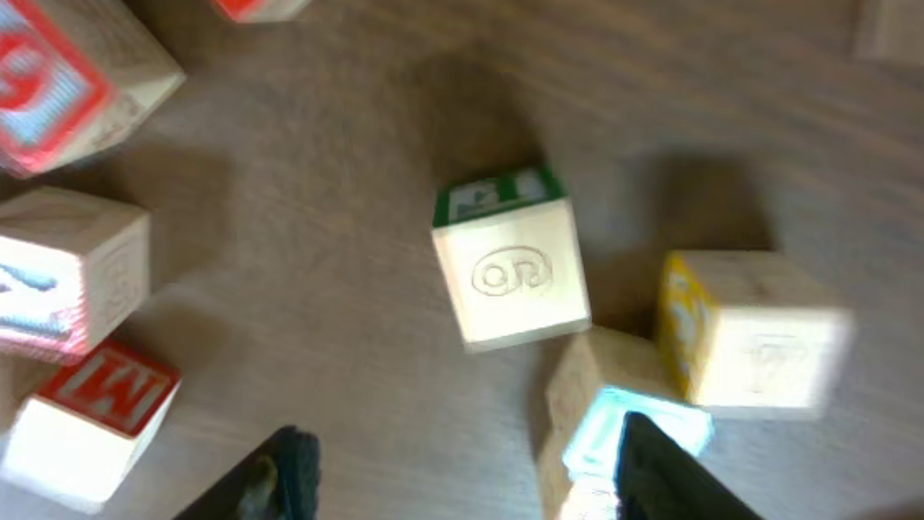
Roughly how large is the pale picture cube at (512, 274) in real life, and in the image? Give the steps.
Actual size ≈ 4.1 cm
Edge pixels: (492, 178), (527, 339)
Size in pixels = √((527 − 492)² + (339 − 178)²) = 165 px
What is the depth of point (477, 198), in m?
0.13
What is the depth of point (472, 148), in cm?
14.0
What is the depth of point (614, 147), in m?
0.14
